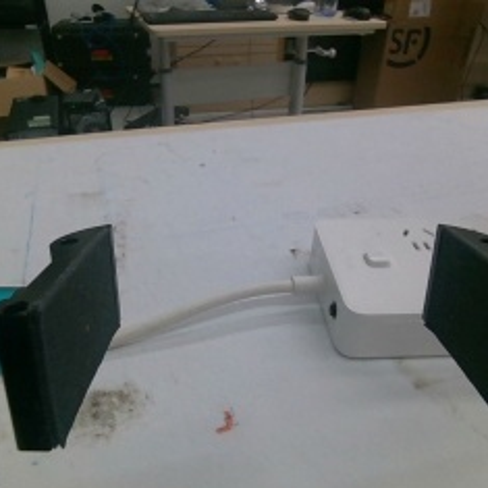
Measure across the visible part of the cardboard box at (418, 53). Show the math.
Actual size: about 59.3 cm
Edges: (362, 53), (468, 53)
Size in pixels = 468 - 362 = 106 px
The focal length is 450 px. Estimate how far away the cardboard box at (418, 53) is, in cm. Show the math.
Depth = focal length * actual size / size in pixels = 450 * 59.3 / 106 = 251.7 cm
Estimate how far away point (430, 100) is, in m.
2.634
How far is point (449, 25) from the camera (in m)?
2.414
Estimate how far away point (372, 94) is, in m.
2.556
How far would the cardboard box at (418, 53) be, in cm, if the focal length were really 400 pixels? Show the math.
Depth = focal length * actual size / size in pixels = 400 * 59.3 / 106 = 223.8 cm
